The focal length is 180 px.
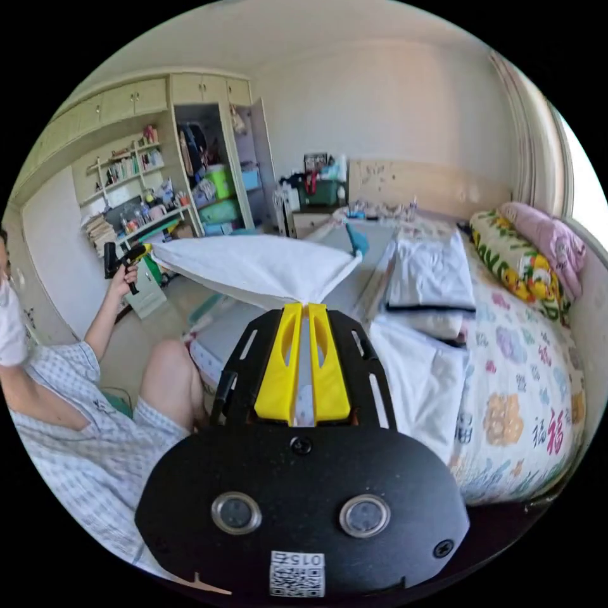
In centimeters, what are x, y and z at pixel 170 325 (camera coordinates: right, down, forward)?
(-165.8, 15.8, 182.1)

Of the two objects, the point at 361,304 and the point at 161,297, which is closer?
the point at 361,304

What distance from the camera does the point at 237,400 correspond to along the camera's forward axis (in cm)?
6.3

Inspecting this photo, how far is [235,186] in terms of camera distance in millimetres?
2401

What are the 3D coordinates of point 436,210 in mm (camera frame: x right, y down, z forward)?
(1785, -1384, 1822)

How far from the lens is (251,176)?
8.752ft

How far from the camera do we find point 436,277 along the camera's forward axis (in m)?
0.550

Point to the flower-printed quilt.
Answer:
(525, 406)

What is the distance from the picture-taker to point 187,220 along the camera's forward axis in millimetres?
2257

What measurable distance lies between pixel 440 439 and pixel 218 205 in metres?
3.522

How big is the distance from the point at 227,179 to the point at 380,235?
8.779 ft

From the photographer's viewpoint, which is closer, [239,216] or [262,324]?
[262,324]

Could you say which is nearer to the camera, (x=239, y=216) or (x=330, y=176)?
(x=330, y=176)

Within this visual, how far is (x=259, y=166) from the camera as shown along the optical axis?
2.678 meters

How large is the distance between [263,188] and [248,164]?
555 millimetres

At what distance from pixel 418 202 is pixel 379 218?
78.8 cm

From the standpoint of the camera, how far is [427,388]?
1.342 ft

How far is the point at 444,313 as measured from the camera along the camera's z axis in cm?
48.8
